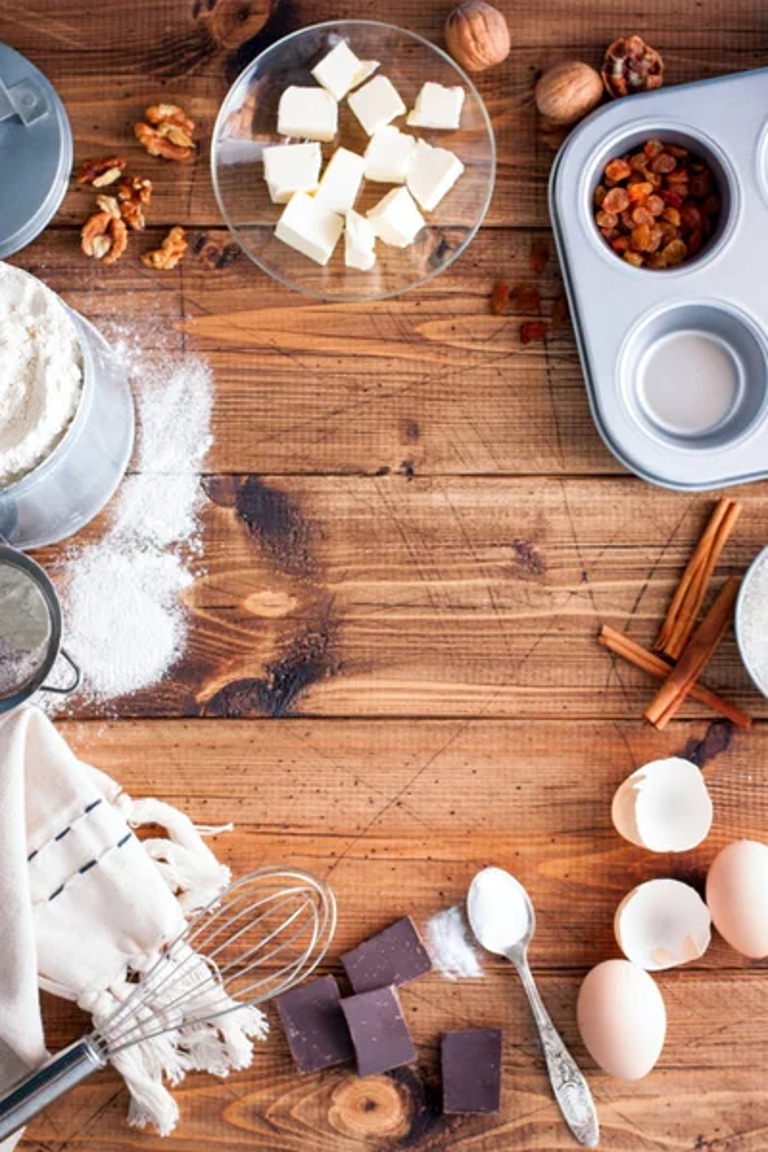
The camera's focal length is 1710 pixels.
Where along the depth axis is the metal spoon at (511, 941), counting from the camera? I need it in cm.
Close to 78.0 centimetres.
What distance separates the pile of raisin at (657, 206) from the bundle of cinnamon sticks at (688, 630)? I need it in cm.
It comes to 19.8 centimetres.
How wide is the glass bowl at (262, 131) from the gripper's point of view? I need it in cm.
Approximately 13.2 centimetres.
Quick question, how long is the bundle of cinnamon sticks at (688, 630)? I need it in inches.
About 4.3 inches.
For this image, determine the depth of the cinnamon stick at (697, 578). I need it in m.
0.797 metres, roughly.
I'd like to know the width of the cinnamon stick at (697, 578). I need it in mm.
Somewhere near 12 millimetres.
